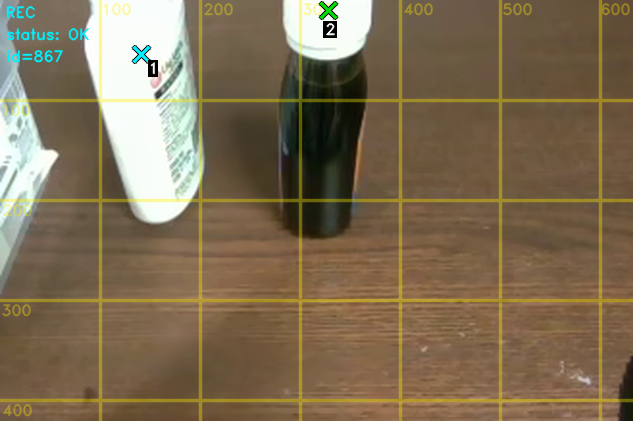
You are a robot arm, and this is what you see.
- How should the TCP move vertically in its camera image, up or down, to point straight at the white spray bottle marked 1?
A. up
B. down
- A. up
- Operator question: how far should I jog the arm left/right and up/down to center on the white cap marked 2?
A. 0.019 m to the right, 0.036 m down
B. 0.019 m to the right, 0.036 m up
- B. 0.019 m to the right, 0.036 m up
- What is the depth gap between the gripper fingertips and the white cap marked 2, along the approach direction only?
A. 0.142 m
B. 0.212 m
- A. 0.142 m
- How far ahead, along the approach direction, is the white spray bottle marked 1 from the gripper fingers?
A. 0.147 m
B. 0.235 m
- A. 0.147 m
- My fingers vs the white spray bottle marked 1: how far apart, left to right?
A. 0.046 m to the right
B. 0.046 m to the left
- B. 0.046 m to the left
